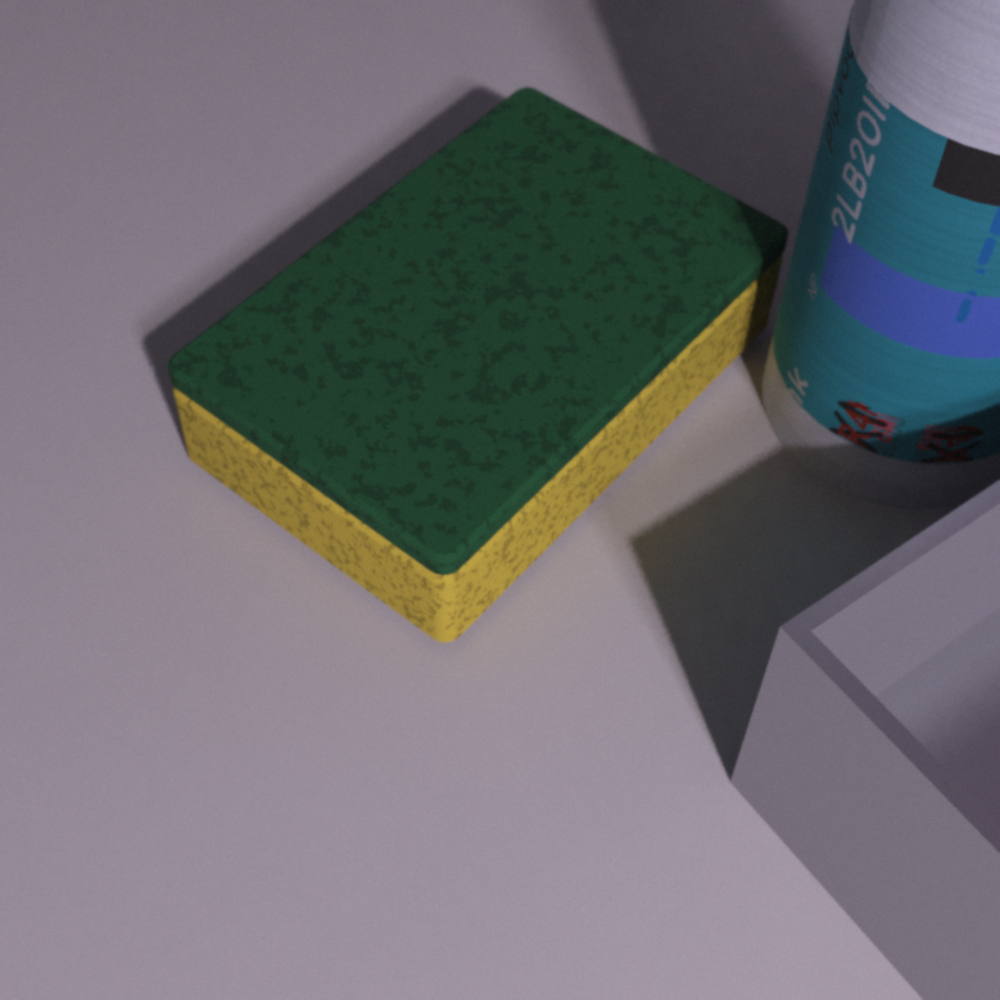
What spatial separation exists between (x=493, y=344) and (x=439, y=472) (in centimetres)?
3.2

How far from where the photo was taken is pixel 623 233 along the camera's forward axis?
309 millimetres

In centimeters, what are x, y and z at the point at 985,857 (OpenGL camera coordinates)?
(6.7, -4.9, -21.1)

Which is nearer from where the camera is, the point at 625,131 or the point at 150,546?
the point at 150,546

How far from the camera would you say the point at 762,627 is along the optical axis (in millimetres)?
289

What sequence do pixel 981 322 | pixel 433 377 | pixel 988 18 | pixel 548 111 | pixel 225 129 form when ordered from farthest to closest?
pixel 225 129, pixel 548 111, pixel 433 377, pixel 981 322, pixel 988 18

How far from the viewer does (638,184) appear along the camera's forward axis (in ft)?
1.044

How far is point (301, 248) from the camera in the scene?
0.347m

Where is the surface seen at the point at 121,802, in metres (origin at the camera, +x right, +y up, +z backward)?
(-0.066, -0.053, -0.265)

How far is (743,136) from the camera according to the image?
0.373 meters

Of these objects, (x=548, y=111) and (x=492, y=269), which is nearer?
(x=492, y=269)

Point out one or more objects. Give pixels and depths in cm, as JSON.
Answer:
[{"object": "sponge", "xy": [477, 355], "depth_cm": 28.9}]

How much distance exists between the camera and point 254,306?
29.5 centimetres

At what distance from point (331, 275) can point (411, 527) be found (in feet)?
0.207

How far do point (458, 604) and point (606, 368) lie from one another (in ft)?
0.175

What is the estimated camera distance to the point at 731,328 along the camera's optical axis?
31.4cm

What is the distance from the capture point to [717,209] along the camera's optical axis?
31.4 centimetres

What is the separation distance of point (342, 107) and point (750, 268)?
0.409 feet
